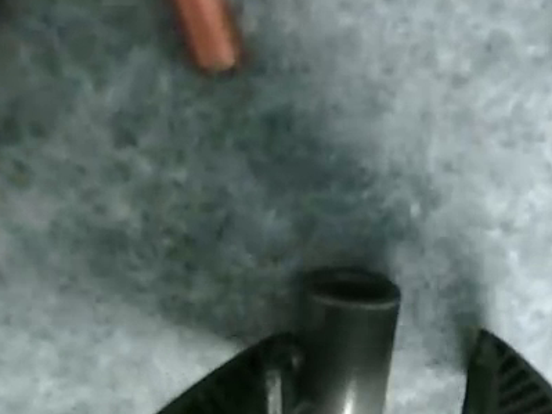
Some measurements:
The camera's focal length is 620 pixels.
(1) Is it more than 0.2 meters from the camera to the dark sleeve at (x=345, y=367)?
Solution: Nope
